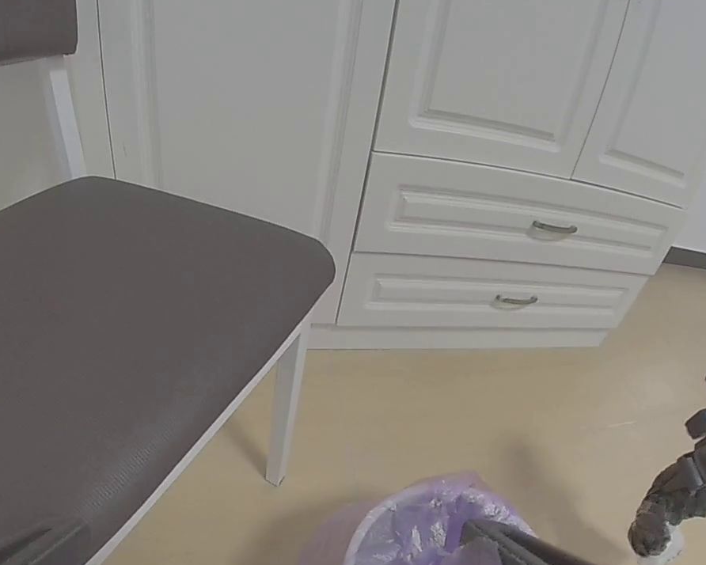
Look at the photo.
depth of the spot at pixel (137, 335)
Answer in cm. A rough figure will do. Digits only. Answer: 25
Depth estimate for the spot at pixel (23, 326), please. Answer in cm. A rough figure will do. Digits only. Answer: 23
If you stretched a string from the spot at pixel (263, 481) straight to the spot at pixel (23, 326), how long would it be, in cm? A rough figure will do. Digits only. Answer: 50
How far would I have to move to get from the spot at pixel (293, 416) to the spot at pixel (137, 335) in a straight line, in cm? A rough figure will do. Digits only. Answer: 32
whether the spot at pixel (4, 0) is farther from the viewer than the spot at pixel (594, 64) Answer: no
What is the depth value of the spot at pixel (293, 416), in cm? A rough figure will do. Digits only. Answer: 52
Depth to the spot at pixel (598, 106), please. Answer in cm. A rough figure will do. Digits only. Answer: 67
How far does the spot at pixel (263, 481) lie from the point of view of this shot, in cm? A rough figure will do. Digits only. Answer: 61
